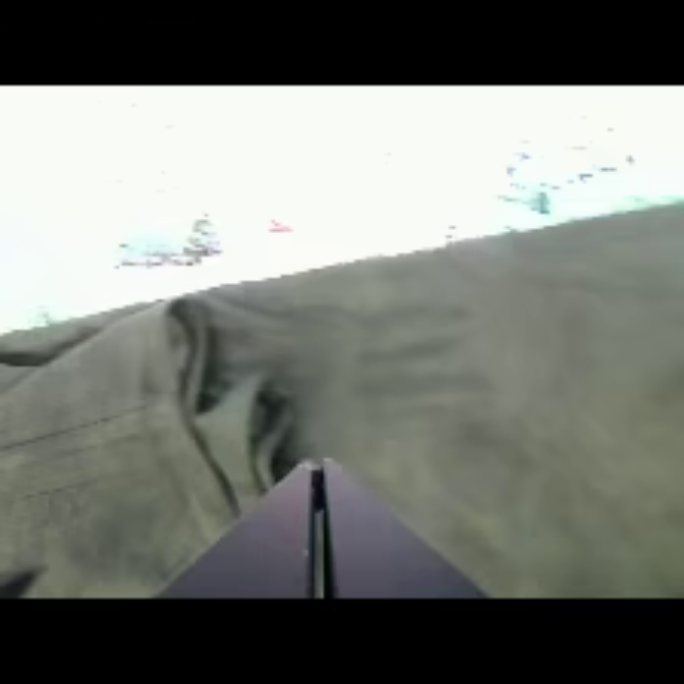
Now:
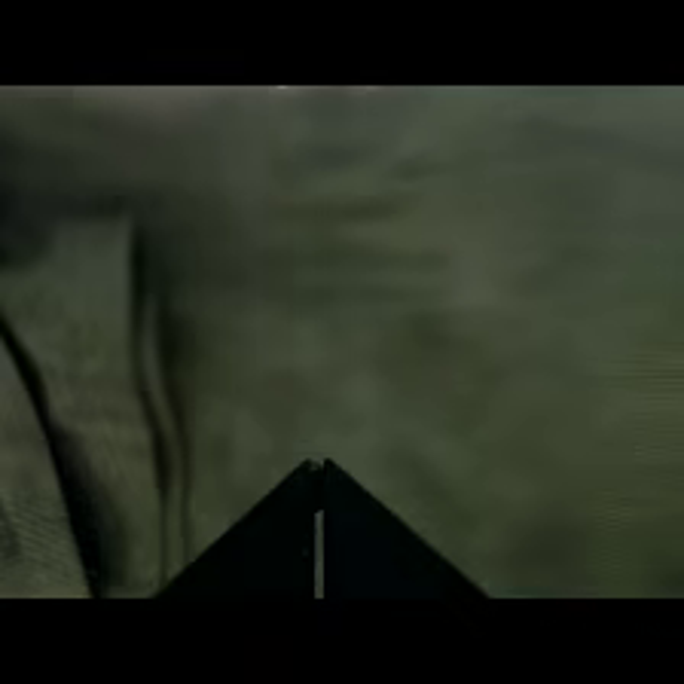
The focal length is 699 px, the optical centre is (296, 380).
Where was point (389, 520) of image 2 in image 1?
on the gripper
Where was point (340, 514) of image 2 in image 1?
on the gripper
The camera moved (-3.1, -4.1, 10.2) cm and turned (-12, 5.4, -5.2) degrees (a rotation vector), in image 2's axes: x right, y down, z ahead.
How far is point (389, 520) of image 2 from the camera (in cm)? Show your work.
Match in image 1: it moves with the camera, so can't triangulate
Depth ≈ 15.2 cm
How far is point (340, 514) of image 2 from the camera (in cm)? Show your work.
Match in image 1: it moves with the camera, so can't triangulate
Depth ≈ 15.5 cm
